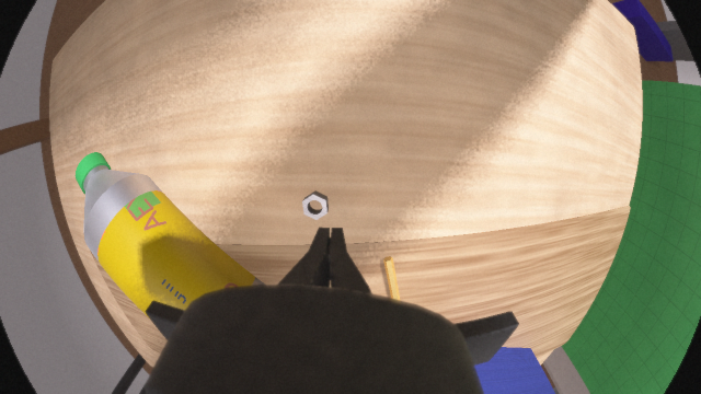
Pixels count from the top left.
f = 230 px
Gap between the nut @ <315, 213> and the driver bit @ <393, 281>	1.8 in
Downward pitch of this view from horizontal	71°
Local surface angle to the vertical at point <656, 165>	0°
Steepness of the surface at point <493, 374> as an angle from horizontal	90°
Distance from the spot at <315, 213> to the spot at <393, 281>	2.6 in
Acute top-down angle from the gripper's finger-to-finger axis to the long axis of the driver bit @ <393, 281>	76°
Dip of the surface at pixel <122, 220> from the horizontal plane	56°
